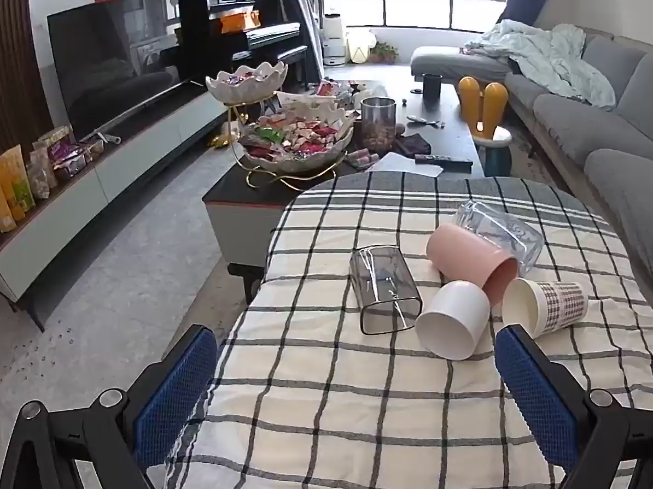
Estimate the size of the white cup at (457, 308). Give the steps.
Physical span ≈ 8.5 cm
Edges: (436, 355), (470, 282)
Span in the image = √((470 − 436)² + (355 − 282)²) = 81 px
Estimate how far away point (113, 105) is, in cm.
144.3
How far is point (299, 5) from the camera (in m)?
2.798
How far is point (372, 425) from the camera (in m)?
0.278
